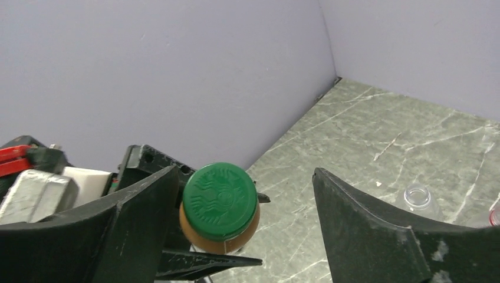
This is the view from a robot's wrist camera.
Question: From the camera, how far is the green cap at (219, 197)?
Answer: Its depth is about 0.130 meters.

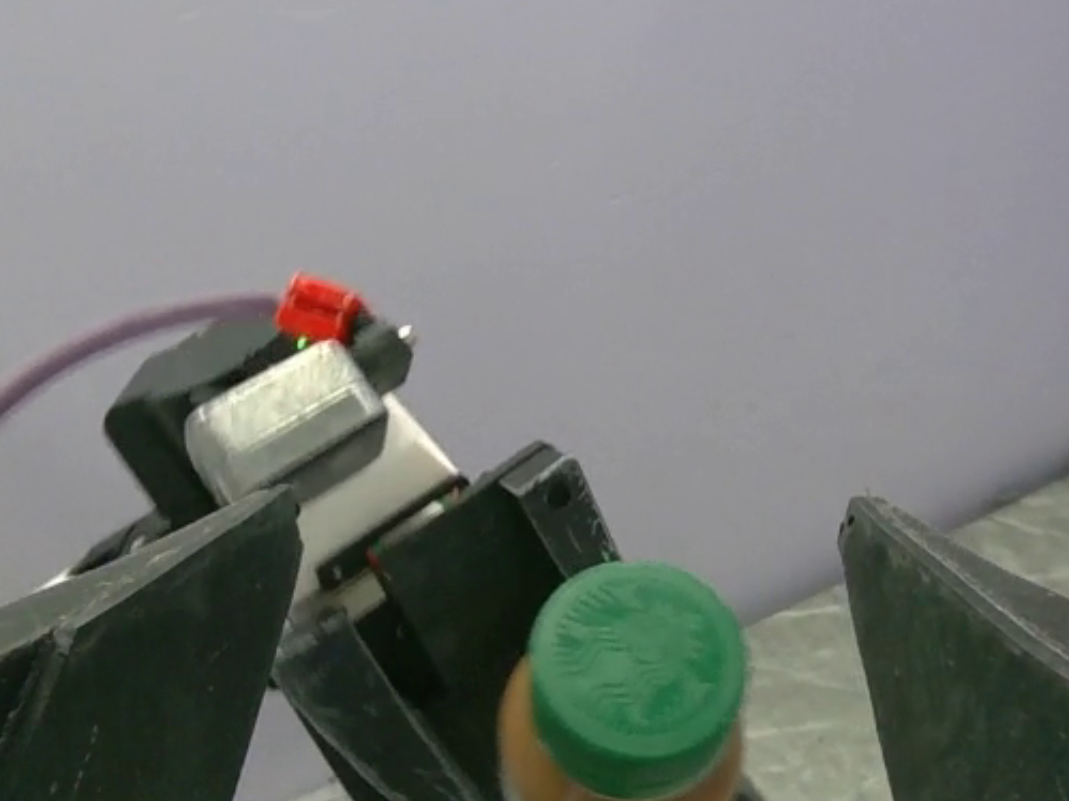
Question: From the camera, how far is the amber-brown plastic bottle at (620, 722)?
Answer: Its depth is about 0.160 meters.

